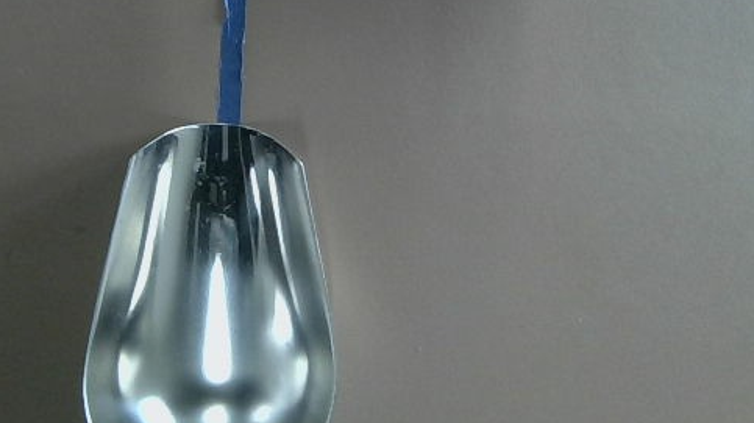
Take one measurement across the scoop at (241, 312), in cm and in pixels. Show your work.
Actual size ≈ 9.3 cm
Opposite edges: (94, 312), (327, 312)
Size in the image = 327 - 94 = 233 px
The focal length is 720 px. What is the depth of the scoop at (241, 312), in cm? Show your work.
Depth = focal length · actual size / size in the image = 720 · 9.3 / 233 = 28.7 cm
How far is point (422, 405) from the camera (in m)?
0.325
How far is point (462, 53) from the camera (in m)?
0.316
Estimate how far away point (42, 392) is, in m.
0.318
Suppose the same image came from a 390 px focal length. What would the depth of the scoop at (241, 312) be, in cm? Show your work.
Depth = focal length · actual size / size in the image = 390 · 9.3 / 233 = 15.6 cm
